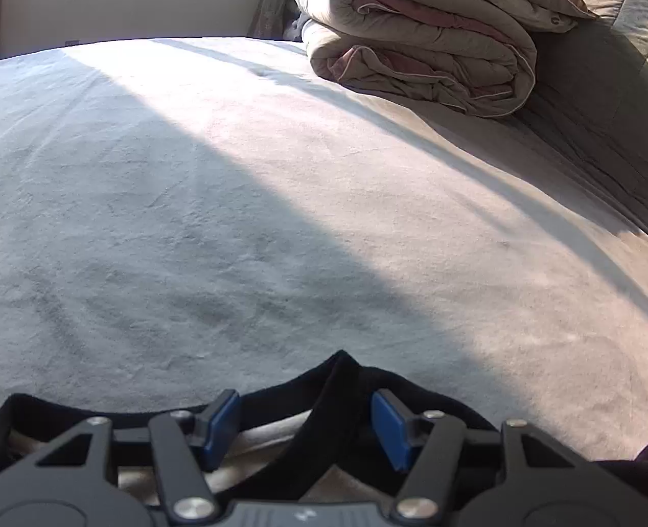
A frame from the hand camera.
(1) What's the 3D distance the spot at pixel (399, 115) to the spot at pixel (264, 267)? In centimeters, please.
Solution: 45.9 cm
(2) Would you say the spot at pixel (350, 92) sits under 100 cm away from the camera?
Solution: Yes
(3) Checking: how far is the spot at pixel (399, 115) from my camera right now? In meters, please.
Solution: 0.589 m
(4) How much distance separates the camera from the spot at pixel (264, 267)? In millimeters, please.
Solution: 238 mm
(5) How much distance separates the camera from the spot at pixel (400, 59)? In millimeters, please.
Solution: 681 mm
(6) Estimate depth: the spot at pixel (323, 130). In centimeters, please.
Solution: 44.8 cm
